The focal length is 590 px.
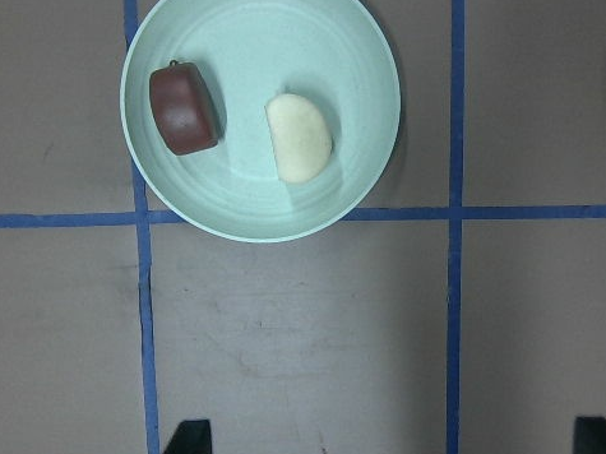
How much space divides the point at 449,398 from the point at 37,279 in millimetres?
340

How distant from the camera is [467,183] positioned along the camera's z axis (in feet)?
1.451

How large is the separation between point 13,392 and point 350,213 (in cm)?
30.9

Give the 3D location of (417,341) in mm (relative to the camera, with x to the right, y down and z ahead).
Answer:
(91, 90, 463)

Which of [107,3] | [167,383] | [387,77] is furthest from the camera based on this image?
[167,383]

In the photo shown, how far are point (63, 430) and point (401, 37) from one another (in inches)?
16.24

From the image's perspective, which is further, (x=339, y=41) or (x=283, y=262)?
(x=283, y=262)

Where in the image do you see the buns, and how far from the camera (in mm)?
[299,138], 407 mm

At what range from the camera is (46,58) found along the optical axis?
45.8 centimetres

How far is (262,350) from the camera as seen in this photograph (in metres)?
0.475

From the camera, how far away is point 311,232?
43.2 cm

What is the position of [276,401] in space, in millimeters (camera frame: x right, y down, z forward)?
(-21, 140, 480)

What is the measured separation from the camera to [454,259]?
1.481 feet

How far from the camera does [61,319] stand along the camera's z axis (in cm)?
48.5

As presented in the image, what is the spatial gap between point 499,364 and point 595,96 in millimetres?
219

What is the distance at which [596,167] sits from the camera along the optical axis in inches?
17.01

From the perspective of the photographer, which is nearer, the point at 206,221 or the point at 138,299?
the point at 206,221

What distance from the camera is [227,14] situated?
0.437m
